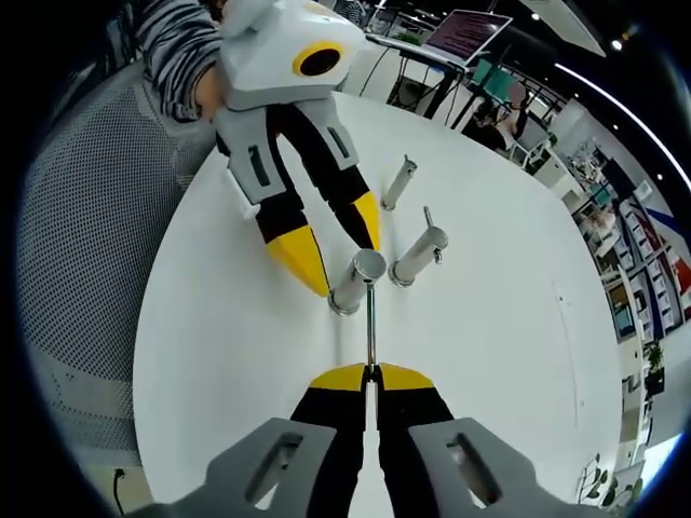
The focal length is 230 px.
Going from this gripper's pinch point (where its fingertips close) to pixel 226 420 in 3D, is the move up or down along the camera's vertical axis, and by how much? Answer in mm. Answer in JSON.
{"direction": "down", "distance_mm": 46}

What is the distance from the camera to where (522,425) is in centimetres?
16.3

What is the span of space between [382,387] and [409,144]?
0.389 meters

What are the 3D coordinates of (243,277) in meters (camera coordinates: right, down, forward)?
(-0.092, 0.011, 0.165)

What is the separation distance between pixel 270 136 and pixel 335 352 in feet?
0.500

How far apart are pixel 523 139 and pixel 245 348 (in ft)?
9.079

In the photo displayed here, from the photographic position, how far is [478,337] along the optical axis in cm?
20.5

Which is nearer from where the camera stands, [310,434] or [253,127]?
[310,434]

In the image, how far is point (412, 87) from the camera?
1749 mm

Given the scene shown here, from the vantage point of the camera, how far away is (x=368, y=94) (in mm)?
1527

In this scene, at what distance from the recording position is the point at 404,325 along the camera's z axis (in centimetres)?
18.8

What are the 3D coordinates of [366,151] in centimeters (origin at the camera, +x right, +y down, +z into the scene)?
(1.1, -16.2, 30.2)

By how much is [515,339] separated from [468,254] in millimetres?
125

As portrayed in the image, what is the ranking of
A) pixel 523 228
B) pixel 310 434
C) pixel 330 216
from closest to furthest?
pixel 310 434
pixel 330 216
pixel 523 228

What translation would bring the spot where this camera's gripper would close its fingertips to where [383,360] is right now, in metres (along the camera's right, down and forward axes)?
(0.015, 0.014, 0.041)

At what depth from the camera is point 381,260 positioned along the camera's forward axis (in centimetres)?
13.2

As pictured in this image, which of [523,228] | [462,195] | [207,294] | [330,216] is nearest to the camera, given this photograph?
[207,294]

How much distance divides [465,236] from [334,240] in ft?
0.577

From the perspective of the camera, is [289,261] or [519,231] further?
[519,231]

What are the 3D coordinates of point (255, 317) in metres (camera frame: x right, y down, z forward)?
(-0.077, 0.040, 0.154)

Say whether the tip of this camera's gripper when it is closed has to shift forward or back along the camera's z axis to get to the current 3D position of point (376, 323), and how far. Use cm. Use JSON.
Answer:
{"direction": "forward", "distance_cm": 5.6}

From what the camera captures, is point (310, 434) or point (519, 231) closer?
point (310, 434)

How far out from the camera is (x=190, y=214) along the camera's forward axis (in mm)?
174

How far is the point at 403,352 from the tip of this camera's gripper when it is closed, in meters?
0.060

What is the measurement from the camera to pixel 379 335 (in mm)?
177

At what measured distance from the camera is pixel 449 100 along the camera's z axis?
1482 mm

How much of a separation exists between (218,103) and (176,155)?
0.160 m
